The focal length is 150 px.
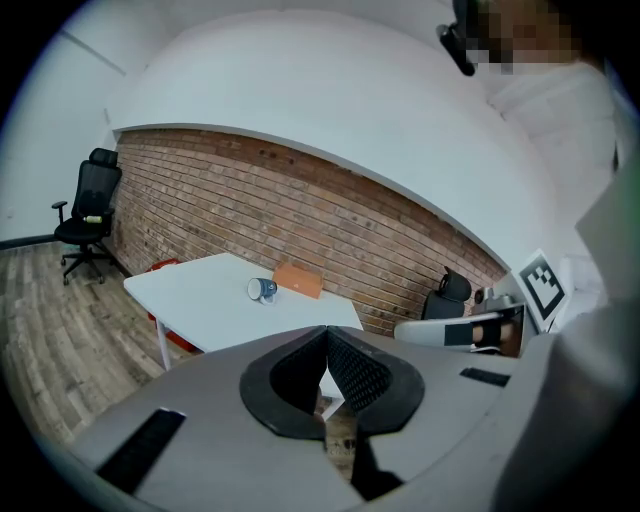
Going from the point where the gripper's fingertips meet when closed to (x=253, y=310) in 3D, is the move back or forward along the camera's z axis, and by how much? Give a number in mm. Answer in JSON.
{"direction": "forward", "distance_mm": 333}

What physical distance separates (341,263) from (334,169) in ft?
1.703

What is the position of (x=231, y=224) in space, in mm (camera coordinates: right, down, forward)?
(-521, -173, 788)

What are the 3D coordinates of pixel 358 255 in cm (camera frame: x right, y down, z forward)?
(20.3, 0.6, 82.0)

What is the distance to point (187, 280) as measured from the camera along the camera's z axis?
410 mm

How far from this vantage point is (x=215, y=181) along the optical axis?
75.0 centimetres

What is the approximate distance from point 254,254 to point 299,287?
1.110 ft

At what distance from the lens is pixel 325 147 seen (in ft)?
2.003

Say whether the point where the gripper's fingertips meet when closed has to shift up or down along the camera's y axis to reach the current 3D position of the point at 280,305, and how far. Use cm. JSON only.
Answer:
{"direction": "down", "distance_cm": 13.8}

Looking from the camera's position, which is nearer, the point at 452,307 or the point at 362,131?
the point at 362,131

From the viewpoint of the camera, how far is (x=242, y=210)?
0.779m

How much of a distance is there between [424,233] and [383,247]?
0.288m

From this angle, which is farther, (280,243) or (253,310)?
(280,243)

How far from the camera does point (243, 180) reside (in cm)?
75.6

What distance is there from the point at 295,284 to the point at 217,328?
1.338 ft

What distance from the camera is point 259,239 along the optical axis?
0.802 meters

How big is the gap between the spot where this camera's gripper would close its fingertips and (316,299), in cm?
61.4

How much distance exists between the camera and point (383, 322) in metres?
0.877

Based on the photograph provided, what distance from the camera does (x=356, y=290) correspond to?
0.846 meters

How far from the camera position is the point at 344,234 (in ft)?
2.640

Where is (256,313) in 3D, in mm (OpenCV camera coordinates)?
(-205, 186, 436)

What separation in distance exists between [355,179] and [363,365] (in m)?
0.857

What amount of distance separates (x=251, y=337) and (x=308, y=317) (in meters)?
0.235

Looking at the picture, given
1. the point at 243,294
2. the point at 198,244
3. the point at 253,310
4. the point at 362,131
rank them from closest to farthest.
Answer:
the point at 253,310, the point at 243,294, the point at 362,131, the point at 198,244

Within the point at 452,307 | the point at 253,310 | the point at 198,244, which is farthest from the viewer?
the point at 198,244

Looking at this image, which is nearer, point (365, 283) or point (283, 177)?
point (283, 177)

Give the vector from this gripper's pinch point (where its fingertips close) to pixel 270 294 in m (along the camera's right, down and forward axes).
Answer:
(-0.193, 0.092, 0.410)
